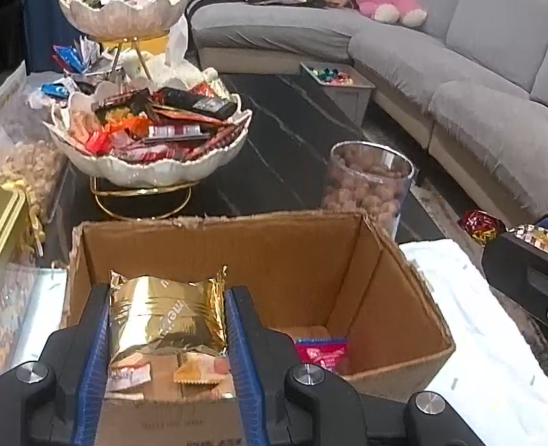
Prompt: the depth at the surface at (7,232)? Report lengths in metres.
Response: 0.324 m

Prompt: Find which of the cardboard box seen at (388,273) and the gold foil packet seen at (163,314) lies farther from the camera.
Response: the cardboard box

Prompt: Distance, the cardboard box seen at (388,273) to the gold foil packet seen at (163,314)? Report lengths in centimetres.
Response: 24.0 cm

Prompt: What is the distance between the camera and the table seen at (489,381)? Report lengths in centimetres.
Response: 38.6 cm

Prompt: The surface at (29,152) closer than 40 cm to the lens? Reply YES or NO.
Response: NO

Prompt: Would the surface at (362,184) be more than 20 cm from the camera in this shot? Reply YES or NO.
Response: YES

